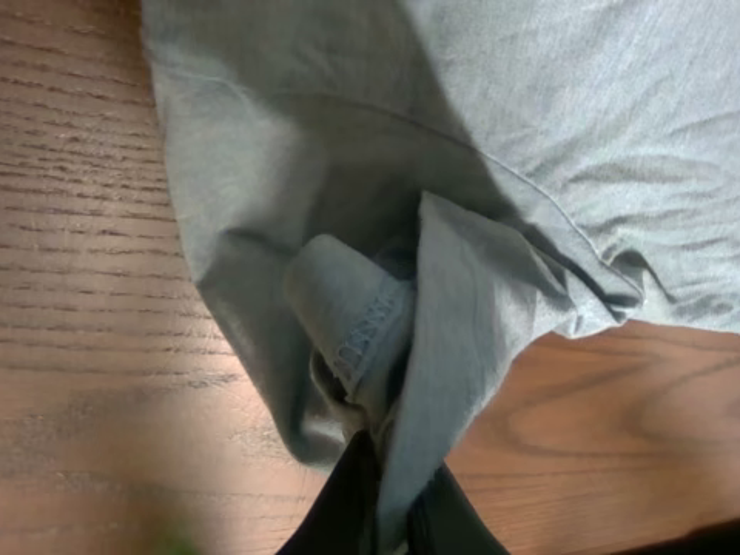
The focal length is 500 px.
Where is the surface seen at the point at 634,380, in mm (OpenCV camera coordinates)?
(144, 56, 265)

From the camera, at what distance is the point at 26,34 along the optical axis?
118 mm

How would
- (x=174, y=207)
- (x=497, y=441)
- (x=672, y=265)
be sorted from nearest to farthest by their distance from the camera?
(x=174, y=207)
(x=672, y=265)
(x=497, y=441)

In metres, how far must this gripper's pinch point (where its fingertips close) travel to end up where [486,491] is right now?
0.212

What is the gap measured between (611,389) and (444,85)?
0.196m

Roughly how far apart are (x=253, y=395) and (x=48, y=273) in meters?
0.081

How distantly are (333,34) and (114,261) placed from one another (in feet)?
0.299

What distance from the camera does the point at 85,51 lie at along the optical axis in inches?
4.85

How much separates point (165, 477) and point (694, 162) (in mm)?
245

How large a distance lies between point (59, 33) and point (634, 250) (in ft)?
0.697

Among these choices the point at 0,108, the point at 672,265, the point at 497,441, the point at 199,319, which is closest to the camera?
the point at 0,108

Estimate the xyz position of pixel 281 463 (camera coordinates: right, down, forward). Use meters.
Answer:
(-0.038, 0.080, 0.218)

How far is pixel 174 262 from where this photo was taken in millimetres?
158

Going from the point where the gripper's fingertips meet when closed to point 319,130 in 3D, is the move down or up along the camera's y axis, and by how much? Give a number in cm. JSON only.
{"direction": "up", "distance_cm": 7.7}

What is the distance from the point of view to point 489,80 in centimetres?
15.3

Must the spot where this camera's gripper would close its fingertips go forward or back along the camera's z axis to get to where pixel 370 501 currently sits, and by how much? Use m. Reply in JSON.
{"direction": "back", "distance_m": 0.023}

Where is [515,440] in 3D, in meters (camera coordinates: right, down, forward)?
(0.077, 0.086, 0.261)

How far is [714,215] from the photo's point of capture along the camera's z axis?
0.212 meters

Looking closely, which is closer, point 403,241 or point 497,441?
point 403,241

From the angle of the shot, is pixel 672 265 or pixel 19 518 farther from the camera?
pixel 672 265

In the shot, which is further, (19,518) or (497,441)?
(497,441)

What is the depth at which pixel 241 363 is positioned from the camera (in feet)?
0.605

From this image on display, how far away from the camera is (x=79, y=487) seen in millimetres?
193

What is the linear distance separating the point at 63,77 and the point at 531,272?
0.511ft

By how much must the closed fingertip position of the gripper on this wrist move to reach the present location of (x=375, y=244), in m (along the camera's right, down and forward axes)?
(-0.001, -0.045, 0.075)

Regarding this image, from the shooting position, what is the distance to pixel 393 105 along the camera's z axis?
151 millimetres

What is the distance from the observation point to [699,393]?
29.4 cm
